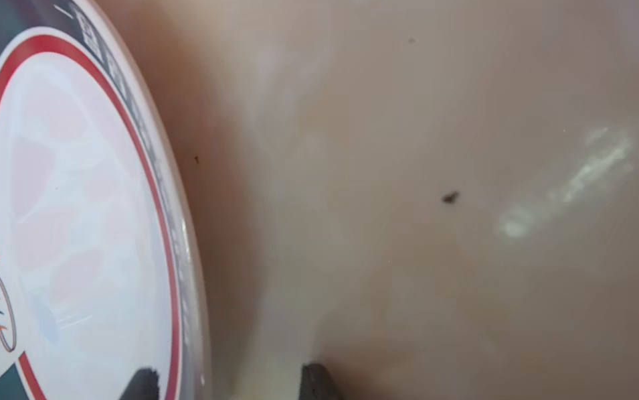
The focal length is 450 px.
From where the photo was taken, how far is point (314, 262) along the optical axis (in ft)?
0.32

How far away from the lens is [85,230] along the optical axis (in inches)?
5.56

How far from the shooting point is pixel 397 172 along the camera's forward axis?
0.278 ft

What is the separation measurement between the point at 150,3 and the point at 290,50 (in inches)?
1.94

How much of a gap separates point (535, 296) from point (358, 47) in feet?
0.15

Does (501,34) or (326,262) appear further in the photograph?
(326,262)

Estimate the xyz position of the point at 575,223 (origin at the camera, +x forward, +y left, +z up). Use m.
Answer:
(0.072, -0.034, -0.002)

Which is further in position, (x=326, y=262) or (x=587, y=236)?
(x=326, y=262)

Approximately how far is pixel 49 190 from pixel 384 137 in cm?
12.9

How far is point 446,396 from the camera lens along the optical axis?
0.291 feet

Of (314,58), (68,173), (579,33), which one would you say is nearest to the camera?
(579,33)

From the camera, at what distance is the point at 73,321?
0.512 ft

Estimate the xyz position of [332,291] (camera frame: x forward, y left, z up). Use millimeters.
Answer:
(97, -2, -17)

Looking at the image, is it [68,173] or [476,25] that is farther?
[68,173]

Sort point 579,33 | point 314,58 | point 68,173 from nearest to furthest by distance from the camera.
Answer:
point 579,33
point 314,58
point 68,173

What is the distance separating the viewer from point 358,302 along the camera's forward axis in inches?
3.70

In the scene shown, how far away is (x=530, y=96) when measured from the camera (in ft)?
0.23

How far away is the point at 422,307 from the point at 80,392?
137mm

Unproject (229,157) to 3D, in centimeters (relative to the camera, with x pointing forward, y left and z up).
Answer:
(10.4, 2.2, 1.0)

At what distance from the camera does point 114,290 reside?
0.448 ft

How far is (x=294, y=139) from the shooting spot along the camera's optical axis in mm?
94

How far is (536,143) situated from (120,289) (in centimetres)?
11.6
